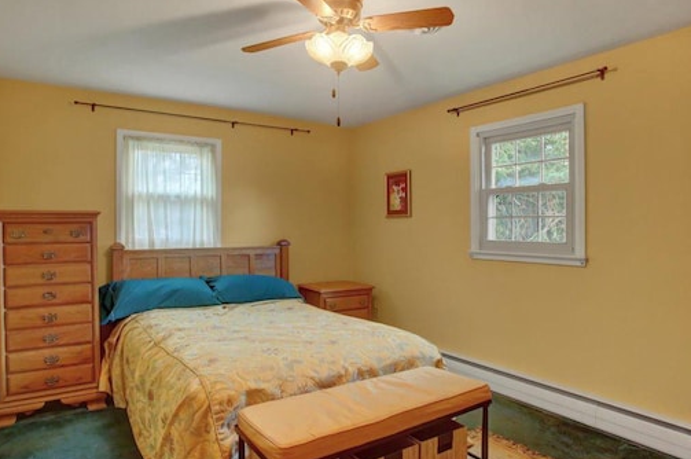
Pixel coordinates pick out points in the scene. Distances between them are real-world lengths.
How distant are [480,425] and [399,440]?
1149 mm

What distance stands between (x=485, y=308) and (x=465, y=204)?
874 millimetres

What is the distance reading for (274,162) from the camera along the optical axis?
14.8 ft

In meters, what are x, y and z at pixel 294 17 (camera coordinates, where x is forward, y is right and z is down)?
(2.36, -0.27, -1.13)

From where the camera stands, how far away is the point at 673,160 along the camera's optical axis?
2610 mm

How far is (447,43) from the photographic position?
272 cm

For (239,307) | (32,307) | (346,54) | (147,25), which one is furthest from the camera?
(239,307)

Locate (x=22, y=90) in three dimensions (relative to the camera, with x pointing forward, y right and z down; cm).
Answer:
(330, -248, -107)

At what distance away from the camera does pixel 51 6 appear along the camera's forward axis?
7.18 ft

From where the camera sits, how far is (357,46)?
2.01 m

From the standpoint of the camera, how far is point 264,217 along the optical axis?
4.44 metres

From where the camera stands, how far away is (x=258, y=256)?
14.0ft

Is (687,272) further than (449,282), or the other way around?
(449,282)

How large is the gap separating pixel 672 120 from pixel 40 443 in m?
4.13

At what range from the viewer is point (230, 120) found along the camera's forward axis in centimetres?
421

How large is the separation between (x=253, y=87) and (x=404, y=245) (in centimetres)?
203

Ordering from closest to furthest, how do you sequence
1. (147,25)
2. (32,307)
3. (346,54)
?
(346,54) < (147,25) < (32,307)

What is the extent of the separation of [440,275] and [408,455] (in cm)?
226

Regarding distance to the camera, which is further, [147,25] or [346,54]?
[147,25]

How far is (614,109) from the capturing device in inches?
112

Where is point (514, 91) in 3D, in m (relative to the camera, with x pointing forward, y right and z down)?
(3.39, 1.27, -1.04)

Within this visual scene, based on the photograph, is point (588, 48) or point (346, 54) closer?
point (346, 54)

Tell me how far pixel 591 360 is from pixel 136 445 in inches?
114
